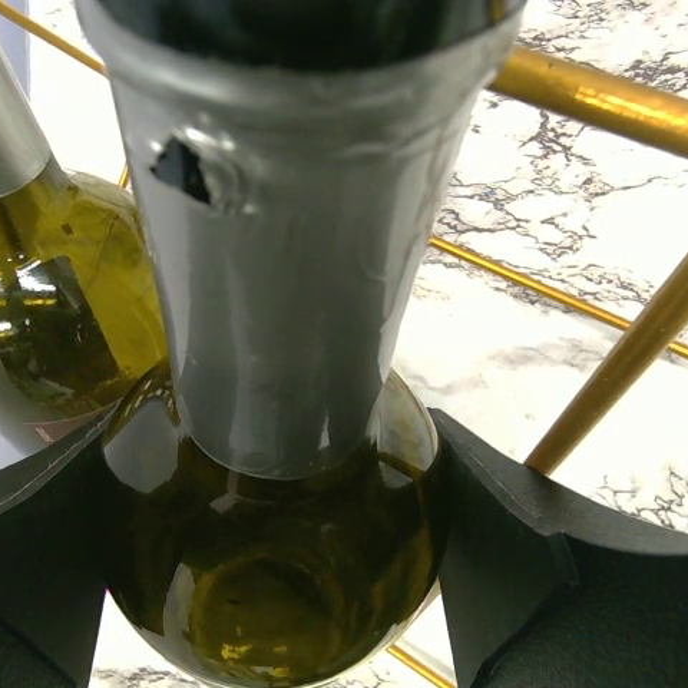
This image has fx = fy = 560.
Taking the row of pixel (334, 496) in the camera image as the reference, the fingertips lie above it.
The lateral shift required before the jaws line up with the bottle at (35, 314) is 5.9 centimeters to the left.
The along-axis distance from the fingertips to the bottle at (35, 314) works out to 1.3 centimeters.
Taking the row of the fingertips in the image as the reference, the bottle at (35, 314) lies above it.
